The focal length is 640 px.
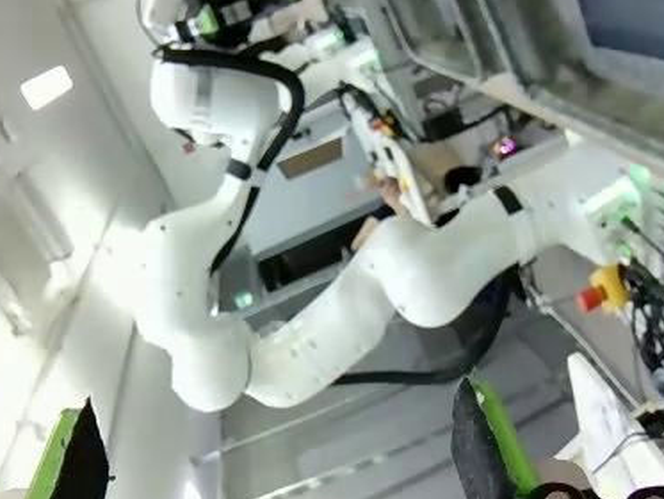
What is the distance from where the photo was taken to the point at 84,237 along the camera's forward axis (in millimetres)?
3727

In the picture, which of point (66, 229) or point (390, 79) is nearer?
point (390, 79)

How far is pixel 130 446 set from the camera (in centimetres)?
312.0

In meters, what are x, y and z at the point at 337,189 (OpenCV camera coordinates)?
(0.043, -0.440, 4.823)

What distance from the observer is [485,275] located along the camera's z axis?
887 millimetres

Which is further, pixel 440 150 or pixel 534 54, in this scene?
pixel 440 150

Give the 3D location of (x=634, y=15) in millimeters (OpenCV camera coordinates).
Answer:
(242, -180, 452)

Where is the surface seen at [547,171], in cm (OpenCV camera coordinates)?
(31.5, -11.0, 91.1)

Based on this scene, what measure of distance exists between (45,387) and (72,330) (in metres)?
0.52

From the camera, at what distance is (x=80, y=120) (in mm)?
4541

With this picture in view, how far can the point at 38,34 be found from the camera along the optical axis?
4.35m

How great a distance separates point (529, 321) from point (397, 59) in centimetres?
274.7

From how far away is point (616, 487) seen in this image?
0.90 meters

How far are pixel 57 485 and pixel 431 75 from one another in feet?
7.45

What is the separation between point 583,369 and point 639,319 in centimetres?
15.3

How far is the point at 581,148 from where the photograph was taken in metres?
0.92

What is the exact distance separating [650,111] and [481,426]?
0.41 meters

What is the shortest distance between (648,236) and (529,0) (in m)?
0.48

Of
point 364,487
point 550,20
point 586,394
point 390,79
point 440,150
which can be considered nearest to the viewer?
point 550,20

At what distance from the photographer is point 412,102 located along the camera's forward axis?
2216 mm

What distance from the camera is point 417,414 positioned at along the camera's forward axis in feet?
12.66

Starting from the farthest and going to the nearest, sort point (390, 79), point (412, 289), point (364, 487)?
point (364, 487) > point (390, 79) > point (412, 289)

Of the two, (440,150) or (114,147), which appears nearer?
(440,150)
